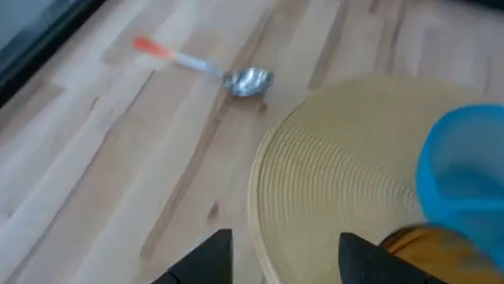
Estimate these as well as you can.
Tapping the blue bowl at (x=503, y=168) on its left edge sends it which way, toward the centre or away from the centre of the image?
A) toward the centre
B) away from the centre
B)
To slide the blue bowl at (x=503, y=168) toward the centre of the photo, which side of it should I push, right or left?
A) right
B) left
A)
